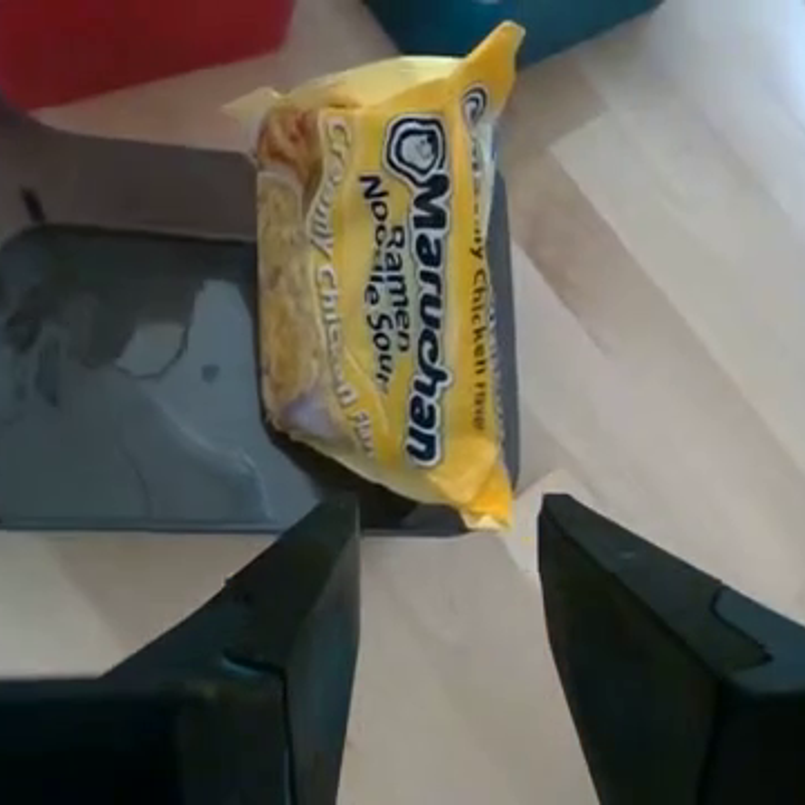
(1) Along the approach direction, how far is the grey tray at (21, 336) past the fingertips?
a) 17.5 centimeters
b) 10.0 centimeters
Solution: a)
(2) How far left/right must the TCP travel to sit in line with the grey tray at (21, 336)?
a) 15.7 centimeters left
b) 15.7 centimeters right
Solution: a)
